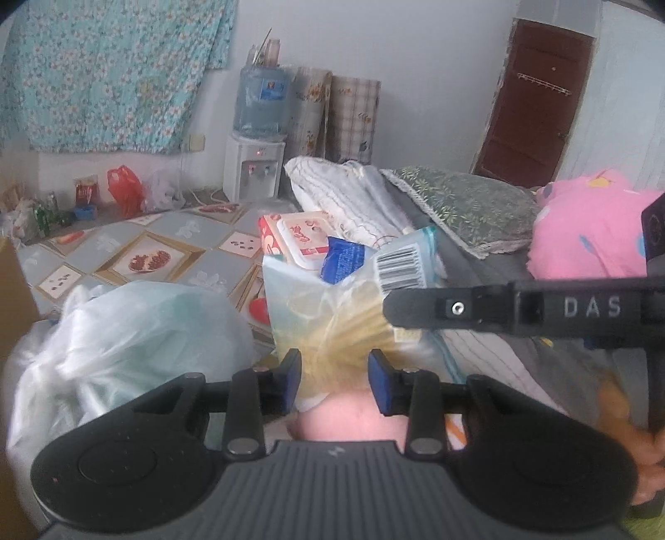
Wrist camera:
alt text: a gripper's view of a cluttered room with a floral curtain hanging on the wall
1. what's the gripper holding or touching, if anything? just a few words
a clear plastic packet with yellowish contents
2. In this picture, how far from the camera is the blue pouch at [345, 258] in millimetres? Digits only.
318
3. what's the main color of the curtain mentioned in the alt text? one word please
teal
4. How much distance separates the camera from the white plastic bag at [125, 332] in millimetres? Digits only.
155
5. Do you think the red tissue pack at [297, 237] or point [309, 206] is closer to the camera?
red tissue pack at [297, 237]
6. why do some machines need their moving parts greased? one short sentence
grease cuts down friction and wear between the moving parts.
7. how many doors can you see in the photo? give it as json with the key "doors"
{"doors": 1}
